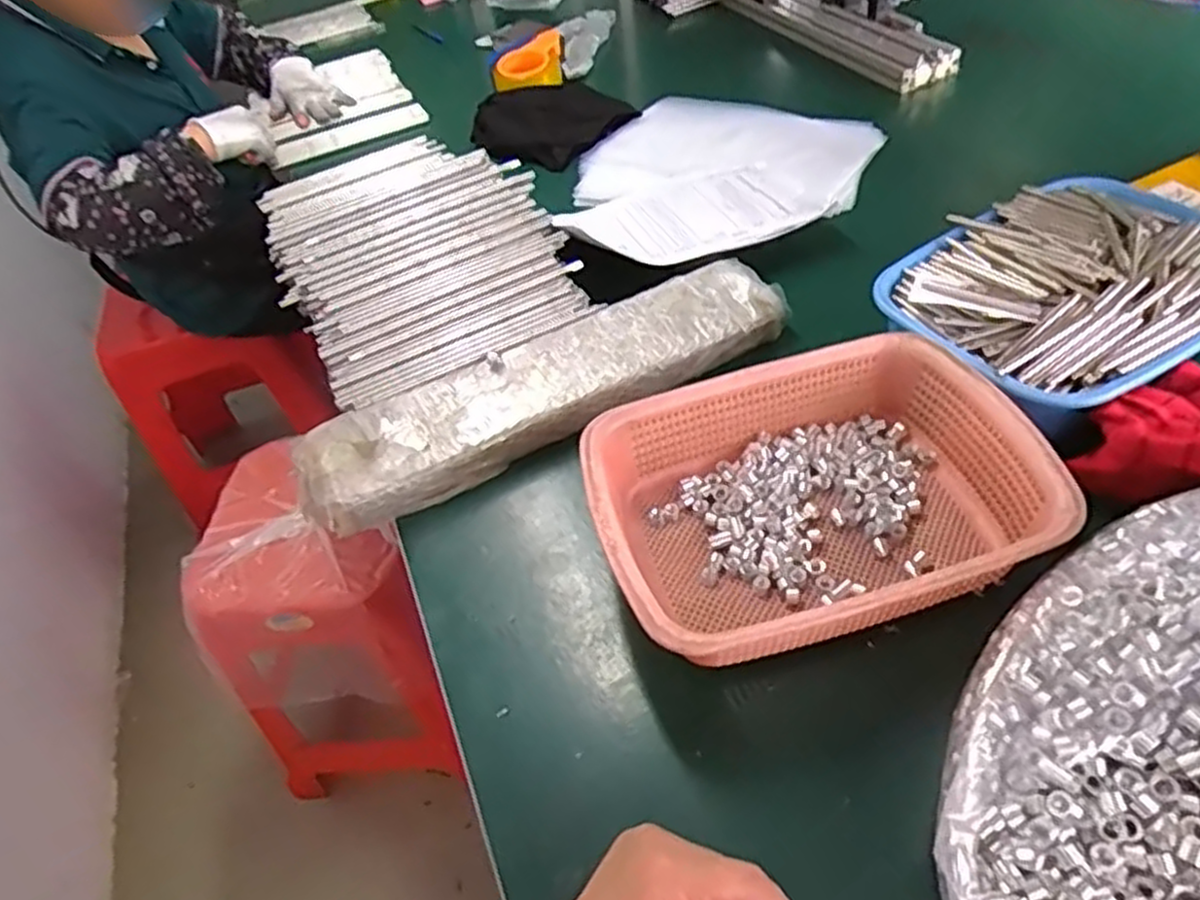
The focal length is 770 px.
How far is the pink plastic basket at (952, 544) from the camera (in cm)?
55.3
